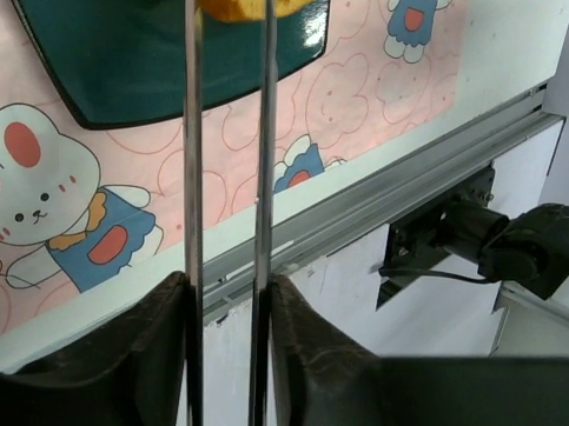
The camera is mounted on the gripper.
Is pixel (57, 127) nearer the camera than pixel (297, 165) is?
Yes.
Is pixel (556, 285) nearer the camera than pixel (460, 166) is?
Yes.
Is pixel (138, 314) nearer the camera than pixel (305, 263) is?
Yes.
